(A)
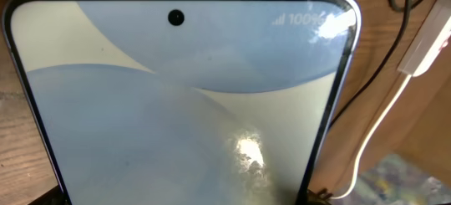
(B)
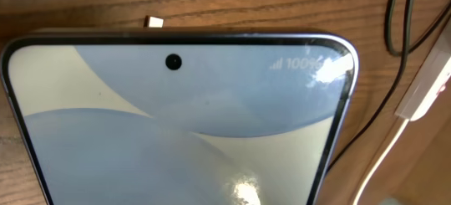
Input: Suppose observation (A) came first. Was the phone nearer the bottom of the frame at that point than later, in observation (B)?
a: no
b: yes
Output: a: no
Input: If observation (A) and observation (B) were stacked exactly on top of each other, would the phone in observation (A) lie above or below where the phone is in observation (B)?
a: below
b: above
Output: b: above
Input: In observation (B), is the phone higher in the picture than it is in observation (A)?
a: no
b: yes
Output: a: no
